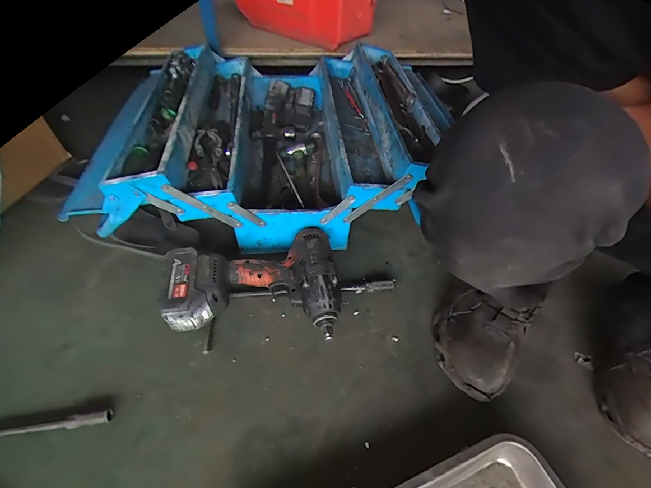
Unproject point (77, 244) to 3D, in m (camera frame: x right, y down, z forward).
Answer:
(-0.457, 0.002, 0.629)

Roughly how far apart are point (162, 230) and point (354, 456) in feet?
1.639

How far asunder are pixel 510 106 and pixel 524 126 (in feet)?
0.063

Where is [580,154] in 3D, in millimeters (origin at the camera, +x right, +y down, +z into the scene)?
(123, -43, 165)

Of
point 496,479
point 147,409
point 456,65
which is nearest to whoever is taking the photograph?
point 496,479

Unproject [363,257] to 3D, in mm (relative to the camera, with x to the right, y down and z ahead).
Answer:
(72, 26, 638)

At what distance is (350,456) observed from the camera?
16.82 inches

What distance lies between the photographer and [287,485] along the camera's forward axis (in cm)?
40.3

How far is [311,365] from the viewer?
0.504 meters

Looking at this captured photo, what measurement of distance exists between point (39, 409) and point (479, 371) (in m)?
0.589

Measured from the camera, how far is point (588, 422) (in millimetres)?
466

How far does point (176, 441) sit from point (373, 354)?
0.286 meters

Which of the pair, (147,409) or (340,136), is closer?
(147,409)

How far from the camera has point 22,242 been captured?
2.073 feet

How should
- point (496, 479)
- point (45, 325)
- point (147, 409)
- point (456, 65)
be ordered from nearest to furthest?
point (496, 479)
point (147, 409)
point (45, 325)
point (456, 65)

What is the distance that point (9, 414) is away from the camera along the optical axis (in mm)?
449

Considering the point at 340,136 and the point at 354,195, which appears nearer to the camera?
the point at 354,195

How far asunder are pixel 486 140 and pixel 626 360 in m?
0.482

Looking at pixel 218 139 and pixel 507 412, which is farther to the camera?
pixel 218 139

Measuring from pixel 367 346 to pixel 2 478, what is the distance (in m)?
0.471

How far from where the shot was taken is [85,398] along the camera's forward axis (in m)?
0.461

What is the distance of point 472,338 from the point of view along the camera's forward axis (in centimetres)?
49.0

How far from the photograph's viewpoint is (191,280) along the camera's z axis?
493 millimetres
